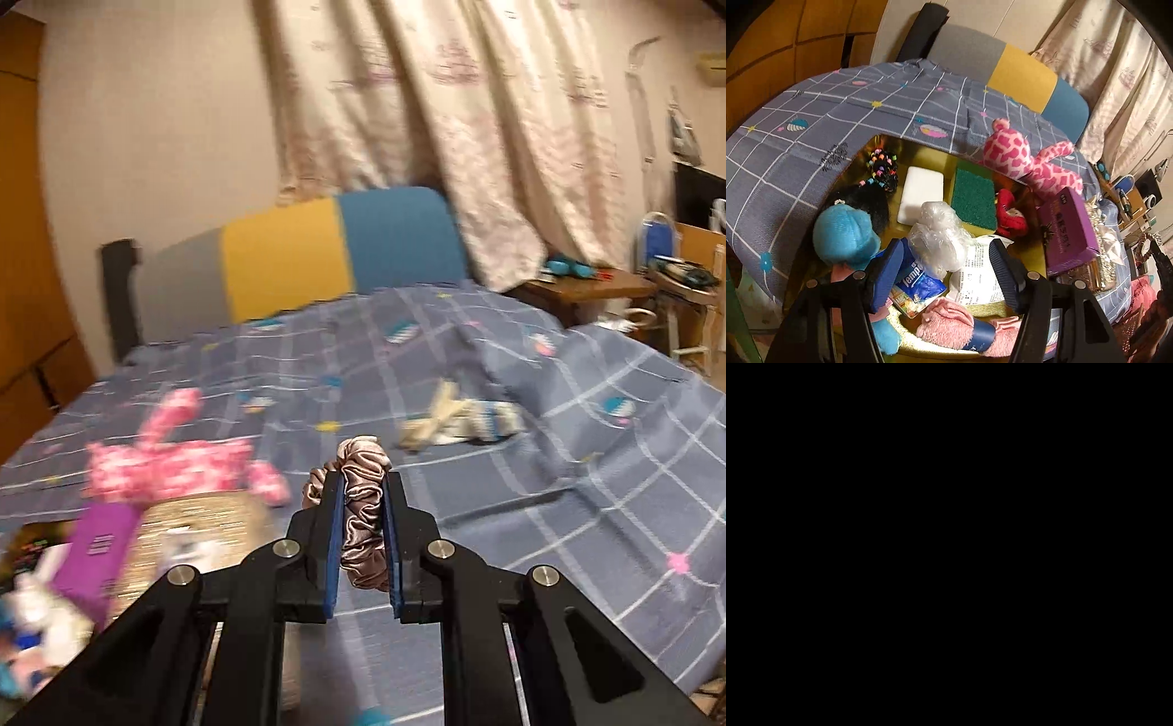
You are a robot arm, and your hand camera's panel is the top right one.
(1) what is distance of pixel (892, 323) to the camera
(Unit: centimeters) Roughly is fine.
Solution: 14
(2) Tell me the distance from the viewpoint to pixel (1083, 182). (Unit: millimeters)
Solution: 573
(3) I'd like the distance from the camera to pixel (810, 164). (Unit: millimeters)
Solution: 217
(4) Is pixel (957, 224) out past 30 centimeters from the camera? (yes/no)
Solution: no
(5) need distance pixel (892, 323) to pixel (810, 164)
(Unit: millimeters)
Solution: 264
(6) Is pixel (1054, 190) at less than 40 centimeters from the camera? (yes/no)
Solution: yes
